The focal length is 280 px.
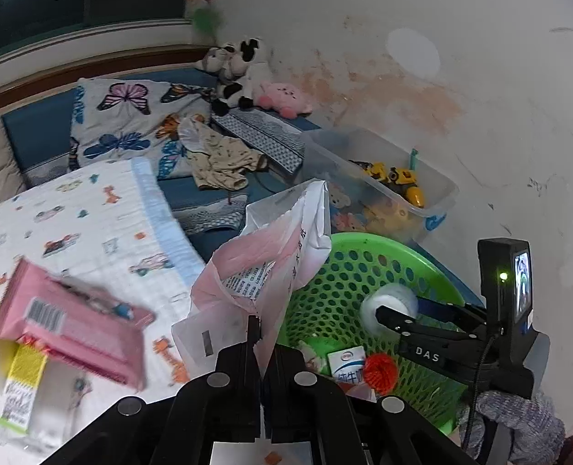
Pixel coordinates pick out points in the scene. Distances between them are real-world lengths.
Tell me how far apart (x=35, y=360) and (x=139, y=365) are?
88mm

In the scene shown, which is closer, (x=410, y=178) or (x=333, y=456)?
(x=333, y=456)

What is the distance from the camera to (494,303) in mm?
156

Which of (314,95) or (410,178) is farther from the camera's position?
(314,95)

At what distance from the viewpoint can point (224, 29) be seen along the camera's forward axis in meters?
1.265

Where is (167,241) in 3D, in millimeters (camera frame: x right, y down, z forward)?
(-141, 9, 313)

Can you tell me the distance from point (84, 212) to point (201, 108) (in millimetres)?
917

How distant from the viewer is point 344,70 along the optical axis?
91.4 cm

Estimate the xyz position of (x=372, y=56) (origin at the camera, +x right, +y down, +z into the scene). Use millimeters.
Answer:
(311, -609, 806)

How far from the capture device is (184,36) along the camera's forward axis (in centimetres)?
151.2

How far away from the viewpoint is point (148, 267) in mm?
279

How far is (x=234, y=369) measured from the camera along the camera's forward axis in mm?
83

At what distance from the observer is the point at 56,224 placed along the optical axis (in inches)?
11.77

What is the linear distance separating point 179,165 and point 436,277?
900 millimetres

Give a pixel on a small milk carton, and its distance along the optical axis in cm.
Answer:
(344,365), 42.6 cm

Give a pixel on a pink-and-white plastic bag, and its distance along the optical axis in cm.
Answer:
(269,257), 13.9 cm

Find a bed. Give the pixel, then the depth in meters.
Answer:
(111,221), 0.324 meters

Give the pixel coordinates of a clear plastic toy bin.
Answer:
[388,184]

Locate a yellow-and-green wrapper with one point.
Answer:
[22, 381]

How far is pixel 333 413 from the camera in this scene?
62mm

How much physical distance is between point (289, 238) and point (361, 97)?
0.959m

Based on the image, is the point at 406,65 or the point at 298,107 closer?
the point at 406,65

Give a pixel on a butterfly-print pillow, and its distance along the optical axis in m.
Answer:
(128,121), 0.891 m
